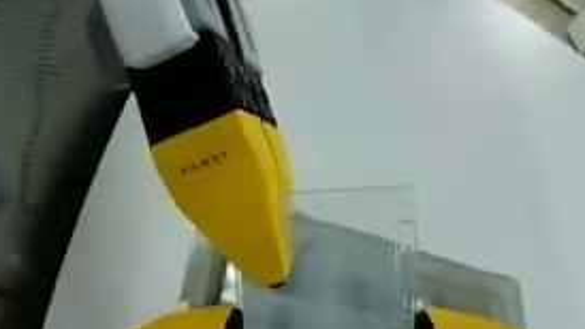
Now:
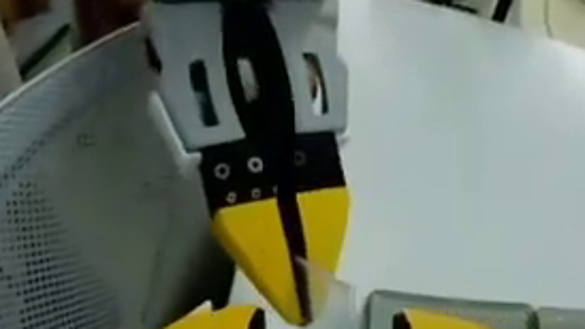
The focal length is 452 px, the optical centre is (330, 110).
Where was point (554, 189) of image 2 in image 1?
[453, 134]
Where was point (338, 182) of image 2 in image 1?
moved
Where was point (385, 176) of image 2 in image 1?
[283, 81]
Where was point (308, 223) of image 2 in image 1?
moved
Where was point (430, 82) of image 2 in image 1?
out of view
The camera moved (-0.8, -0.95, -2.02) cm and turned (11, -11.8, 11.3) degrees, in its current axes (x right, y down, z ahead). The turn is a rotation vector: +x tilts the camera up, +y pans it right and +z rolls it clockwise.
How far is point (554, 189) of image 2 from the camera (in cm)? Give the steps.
Match in image 1: (453, 134)
Lens distortion: too large to triangulate
Depth by eye ≈ 43.7 cm
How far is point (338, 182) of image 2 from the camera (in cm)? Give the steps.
Match in image 1: it moved, so can't triangulate
Depth by eye ≈ 16.5 cm
